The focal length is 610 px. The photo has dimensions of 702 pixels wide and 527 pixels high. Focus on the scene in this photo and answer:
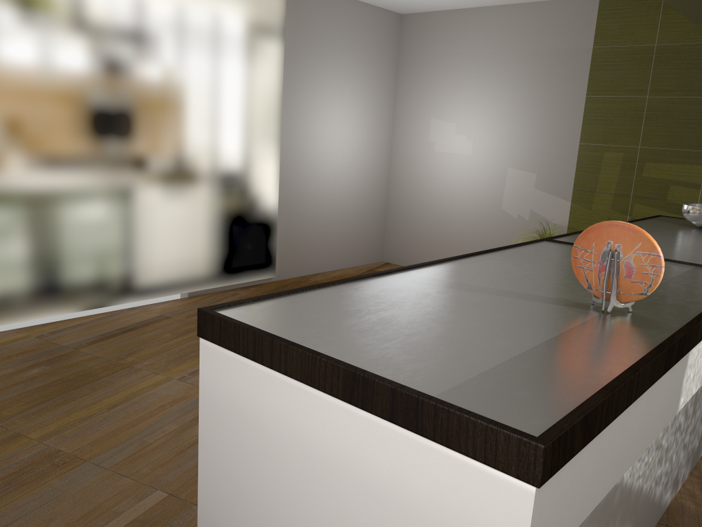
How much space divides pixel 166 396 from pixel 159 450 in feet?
1.86

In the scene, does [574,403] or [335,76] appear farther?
[335,76]

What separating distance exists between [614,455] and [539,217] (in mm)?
5169

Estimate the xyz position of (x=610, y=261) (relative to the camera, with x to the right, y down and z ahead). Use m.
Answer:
(0.53, 0.00, 1.24)

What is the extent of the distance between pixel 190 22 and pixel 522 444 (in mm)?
4746

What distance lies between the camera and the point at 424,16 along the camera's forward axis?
6436 mm

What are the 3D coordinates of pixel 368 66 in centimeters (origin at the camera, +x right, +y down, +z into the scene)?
(18, -207, 637)

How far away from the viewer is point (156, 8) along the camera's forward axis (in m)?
4.49

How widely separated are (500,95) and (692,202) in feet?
6.62

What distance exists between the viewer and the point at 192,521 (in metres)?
2.28

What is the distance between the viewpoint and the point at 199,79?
4868mm

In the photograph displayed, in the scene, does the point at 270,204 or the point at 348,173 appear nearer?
the point at 270,204

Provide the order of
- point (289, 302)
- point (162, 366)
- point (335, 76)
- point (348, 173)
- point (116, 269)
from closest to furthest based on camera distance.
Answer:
point (289, 302) < point (162, 366) < point (116, 269) < point (335, 76) < point (348, 173)

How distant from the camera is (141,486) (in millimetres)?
2477

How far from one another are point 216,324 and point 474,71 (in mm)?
5647

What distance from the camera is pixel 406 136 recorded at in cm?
676

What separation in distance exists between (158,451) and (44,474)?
18.2 inches

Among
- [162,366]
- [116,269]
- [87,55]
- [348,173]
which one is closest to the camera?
[162,366]

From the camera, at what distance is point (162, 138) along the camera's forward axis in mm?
4720

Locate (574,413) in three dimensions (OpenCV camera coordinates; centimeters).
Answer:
(28, 19, 77)

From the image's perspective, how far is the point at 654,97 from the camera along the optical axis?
16.6 ft

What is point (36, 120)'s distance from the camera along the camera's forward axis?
4008 mm
